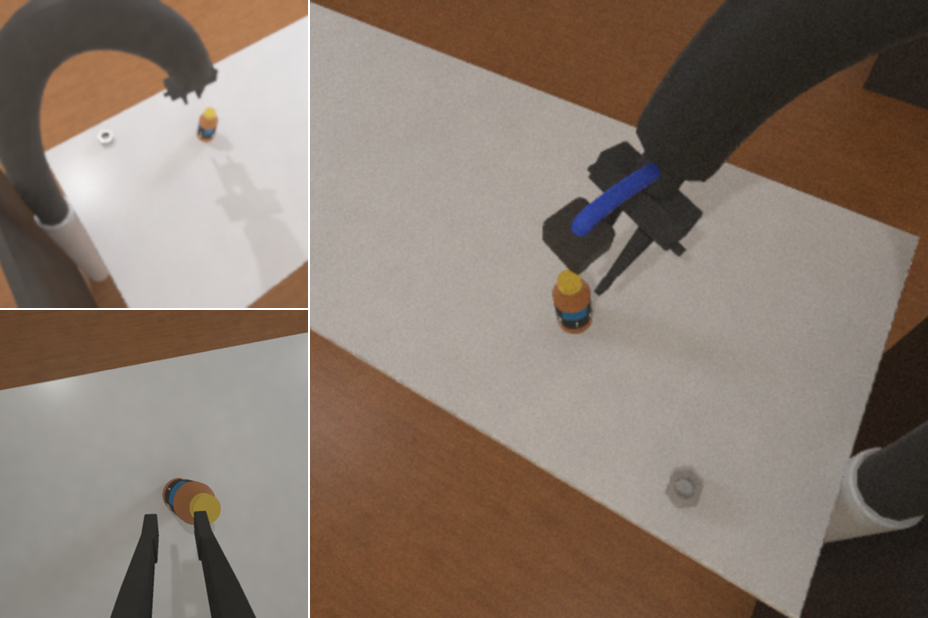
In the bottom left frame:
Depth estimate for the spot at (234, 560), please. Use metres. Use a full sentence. From the lens, the spot at (234, 560) is about 0.337 m away.
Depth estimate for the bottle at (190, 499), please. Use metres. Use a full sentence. From the lens, the bottle at (190, 499) is about 0.231 m away.
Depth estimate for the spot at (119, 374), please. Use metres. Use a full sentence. From the lens, the spot at (119, 374) is about 0.304 m away.
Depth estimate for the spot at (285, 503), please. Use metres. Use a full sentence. From the lens, the spot at (285, 503) is about 0.353 m away.
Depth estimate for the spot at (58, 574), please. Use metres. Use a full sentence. From the lens, the spot at (58, 574) is about 0.294 m away.
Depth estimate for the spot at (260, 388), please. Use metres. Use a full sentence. From the lens, the spot at (260, 388) is about 0.342 m away.
